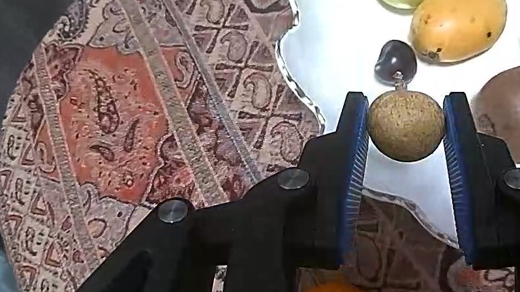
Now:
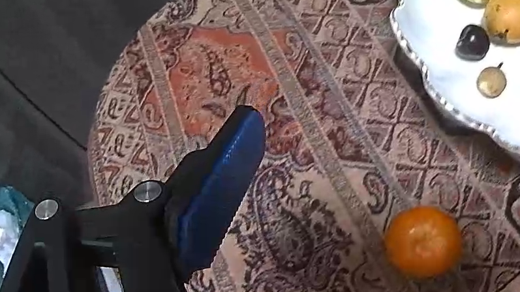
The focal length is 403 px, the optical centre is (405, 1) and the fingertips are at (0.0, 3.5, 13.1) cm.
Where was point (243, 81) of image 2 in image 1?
[131, 115]
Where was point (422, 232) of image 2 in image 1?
out of view
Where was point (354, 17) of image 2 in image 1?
[254, 29]
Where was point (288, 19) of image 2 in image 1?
[179, 34]
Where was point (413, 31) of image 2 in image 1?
[310, 57]
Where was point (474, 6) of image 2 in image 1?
[401, 13]
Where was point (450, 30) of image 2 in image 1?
[368, 48]
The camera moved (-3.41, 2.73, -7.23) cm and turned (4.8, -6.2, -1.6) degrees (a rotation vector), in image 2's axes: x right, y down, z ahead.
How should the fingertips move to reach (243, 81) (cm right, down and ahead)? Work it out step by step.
Same point in image 1: (131, 115)
Lens distortion: too large to triangulate
Depth ≈ 30.7 cm
Right of the camera ≈ -13.3 cm
Down from the camera ≈ 6.6 cm
Offset = (right, down, depth) − fingertips = (-13.3, 6.6, 30.7) − (0.0, 3.5, 13.1) = (-13.3, 3.1, 17.6) cm
Is that point where the fingertips would close? no
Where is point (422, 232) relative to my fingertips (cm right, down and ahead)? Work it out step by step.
Same point in image 1: out of view, so can't triangulate
Depth ≈ 20.1 cm
Right of the camera ≈ 1.0 cm
Down from the camera ≈ 13.1 cm
Offset = (right, down, depth) − fingertips = (1.0, 13.1, 20.1) − (0.0, 3.5, 13.1) = (1.0, 9.6, 7.0) cm
Is that point where the fingertips would close? no
